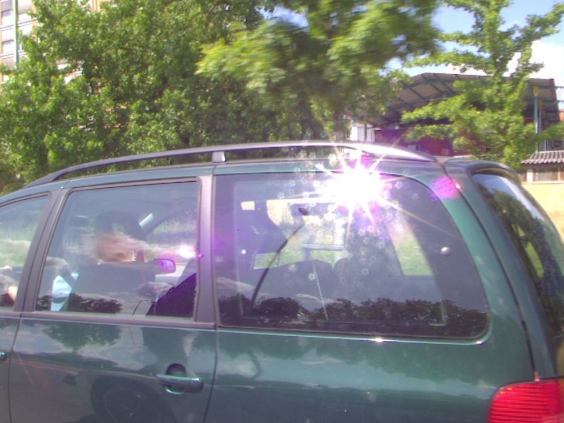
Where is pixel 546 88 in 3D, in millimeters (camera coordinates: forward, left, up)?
(37707, -17635, 7880)

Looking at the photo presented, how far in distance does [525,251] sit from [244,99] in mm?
15757

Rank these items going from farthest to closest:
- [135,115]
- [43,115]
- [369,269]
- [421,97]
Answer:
[421,97] → [135,115] → [43,115] → [369,269]

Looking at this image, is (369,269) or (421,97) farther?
(421,97)

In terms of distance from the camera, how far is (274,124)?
55.2 ft

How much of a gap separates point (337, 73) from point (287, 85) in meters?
0.66

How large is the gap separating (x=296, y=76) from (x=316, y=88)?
0.71ft

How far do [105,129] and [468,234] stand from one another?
53.7 feet

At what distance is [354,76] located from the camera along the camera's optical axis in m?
4.76

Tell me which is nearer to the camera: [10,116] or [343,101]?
[343,101]

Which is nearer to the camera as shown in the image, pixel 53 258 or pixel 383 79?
pixel 53 258

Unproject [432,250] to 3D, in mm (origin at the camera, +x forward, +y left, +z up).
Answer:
(1601, -428, -108)

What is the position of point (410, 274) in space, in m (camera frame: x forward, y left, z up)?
(3.09, -0.71, -0.33)

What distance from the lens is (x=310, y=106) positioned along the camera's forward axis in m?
5.03

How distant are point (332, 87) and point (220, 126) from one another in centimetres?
1294

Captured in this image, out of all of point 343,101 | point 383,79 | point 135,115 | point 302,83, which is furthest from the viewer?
point 135,115

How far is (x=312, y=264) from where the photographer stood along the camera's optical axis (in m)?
2.12

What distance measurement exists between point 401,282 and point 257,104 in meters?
13.8

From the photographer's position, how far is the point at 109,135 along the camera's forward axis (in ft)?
55.5

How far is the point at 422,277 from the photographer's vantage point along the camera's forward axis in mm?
3127

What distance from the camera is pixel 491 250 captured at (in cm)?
153

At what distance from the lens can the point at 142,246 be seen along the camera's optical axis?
249 centimetres

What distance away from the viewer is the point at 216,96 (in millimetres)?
16934
